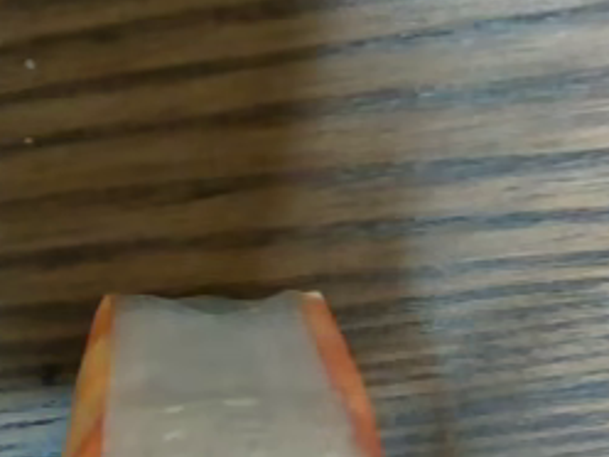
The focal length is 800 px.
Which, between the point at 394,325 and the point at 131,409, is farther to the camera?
the point at 394,325

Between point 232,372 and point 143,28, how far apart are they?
0.033m

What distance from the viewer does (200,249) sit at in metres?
0.083

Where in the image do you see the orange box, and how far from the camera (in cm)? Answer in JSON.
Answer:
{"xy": [222, 453], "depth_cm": 6.4}

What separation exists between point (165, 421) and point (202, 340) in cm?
1.2

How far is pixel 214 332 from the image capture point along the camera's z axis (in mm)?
78

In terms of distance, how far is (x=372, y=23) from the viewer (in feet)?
0.256

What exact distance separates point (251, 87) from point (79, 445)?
37 millimetres

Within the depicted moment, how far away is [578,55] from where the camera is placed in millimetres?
82

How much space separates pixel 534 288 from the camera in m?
0.090

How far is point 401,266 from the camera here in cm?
8.7

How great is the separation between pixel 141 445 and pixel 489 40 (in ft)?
0.161

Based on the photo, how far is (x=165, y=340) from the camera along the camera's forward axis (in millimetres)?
76

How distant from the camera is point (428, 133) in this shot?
82 mm

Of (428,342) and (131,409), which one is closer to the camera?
(131,409)

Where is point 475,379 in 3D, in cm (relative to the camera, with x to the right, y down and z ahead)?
(1.9, 1.7, 9.3)

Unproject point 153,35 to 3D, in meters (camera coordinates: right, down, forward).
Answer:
(-0.014, -0.018, 0.075)
